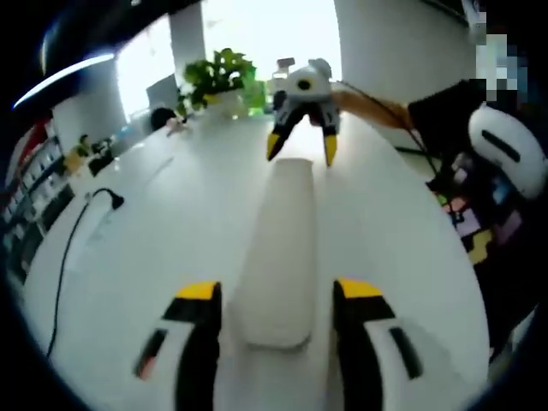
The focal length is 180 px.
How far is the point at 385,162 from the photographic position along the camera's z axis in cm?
29.6

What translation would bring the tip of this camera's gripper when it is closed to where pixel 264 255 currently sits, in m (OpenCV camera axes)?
(-0.011, -0.001, 0.036)

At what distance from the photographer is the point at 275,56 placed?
5.528ft

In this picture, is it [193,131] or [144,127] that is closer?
[193,131]

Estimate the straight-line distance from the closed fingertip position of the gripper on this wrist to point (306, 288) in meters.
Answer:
0.032

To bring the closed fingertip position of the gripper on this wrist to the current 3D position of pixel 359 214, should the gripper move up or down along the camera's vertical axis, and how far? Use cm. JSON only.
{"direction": "up", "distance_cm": 3.6}

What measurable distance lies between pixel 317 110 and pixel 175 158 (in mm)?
369

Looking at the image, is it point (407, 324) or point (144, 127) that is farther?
point (144, 127)

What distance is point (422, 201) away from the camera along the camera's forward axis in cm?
20.2

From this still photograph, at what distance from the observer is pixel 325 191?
23.8cm

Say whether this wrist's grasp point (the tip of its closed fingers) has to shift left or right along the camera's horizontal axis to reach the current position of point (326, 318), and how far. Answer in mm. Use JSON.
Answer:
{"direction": "right", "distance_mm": 39}

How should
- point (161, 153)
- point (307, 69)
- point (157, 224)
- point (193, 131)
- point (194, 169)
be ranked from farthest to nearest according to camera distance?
point (193, 131) > point (161, 153) > point (194, 169) > point (307, 69) > point (157, 224)

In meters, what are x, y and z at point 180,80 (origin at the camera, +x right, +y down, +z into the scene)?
(-1.448, -1.780, 1.869)

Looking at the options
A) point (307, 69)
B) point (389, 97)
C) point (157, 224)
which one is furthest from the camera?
point (389, 97)

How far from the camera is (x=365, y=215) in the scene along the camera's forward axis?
0.196m

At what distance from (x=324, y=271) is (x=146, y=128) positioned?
5.505ft

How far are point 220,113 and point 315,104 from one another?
0.544 meters

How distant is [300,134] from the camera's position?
0.441 metres

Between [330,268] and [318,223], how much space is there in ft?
0.192

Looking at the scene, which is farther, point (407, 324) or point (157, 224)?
point (157, 224)

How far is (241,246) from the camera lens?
0.178 m

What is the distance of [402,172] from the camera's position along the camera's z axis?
265 mm

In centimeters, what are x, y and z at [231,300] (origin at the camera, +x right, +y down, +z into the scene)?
(-4.0, 8.3, 13.2)

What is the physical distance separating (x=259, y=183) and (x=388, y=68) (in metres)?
2.480

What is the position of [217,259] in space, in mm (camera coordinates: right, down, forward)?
(-62, 57, 166)

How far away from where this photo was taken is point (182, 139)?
1.832 feet

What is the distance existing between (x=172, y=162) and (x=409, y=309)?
520 mm
